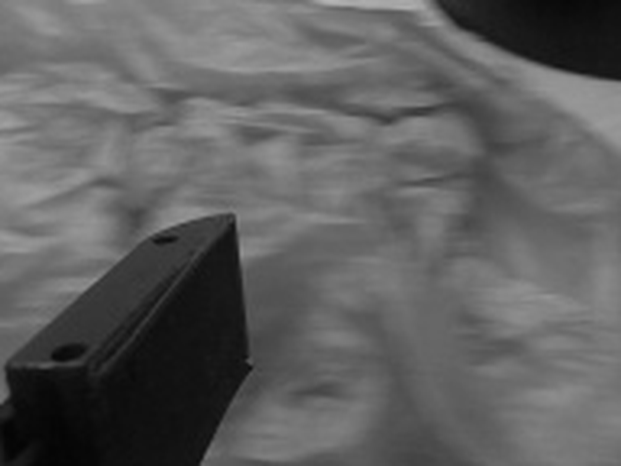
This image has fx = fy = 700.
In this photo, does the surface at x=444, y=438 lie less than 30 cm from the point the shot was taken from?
Yes
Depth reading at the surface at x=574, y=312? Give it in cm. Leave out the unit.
16.2
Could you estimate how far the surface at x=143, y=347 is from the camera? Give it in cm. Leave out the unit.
7.5
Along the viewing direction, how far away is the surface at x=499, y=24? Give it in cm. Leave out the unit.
26.1
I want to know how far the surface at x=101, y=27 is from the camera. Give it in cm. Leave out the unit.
22.0
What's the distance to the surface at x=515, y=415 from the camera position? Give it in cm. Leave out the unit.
15.0
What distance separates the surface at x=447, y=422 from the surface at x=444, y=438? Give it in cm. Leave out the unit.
0.4
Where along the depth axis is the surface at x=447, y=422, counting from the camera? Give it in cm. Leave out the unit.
15.0
